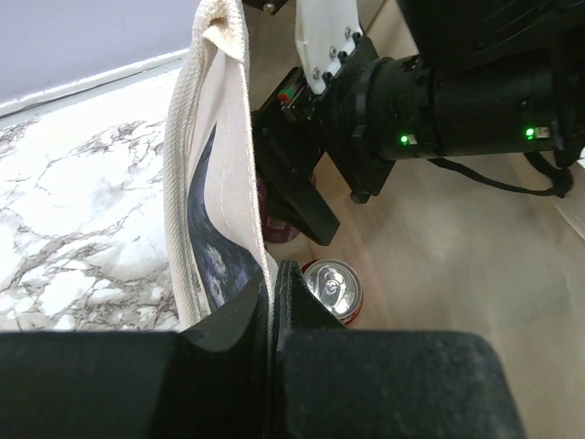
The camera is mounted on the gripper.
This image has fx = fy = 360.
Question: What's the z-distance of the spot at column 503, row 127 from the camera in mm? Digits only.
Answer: 156

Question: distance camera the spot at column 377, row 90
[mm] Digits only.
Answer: 191

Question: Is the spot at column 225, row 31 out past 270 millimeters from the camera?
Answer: Nope

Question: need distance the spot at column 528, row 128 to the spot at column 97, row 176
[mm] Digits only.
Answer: 463

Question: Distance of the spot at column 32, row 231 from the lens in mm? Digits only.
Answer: 412

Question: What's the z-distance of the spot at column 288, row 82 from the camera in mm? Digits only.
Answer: 197

